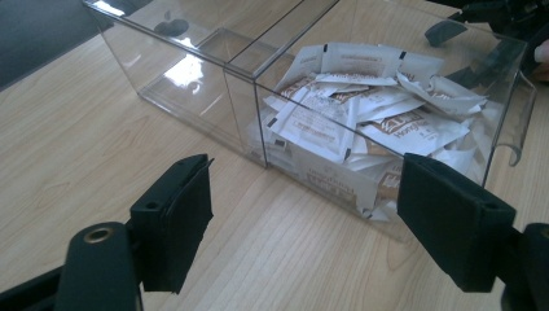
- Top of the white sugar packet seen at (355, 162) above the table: 6.0 cm
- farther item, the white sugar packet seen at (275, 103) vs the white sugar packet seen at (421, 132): the white sugar packet seen at (275, 103)
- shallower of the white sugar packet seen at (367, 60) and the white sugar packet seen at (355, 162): the white sugar packet seen at (355, 162)
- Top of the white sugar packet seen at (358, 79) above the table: 6.5 cm
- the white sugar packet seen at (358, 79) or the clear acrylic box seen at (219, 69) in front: the clear acrylic box
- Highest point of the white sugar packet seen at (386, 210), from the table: 3.8 cm
